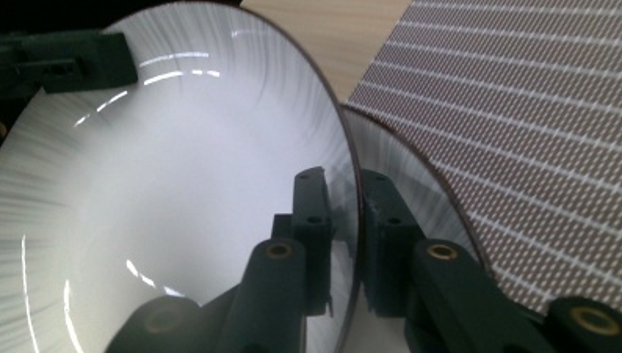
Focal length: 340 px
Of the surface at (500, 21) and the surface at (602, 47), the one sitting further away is the surface at (500, 21).
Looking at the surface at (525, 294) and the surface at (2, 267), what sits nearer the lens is the surface at (525, 294).
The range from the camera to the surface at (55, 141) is 16.1 centimetres.
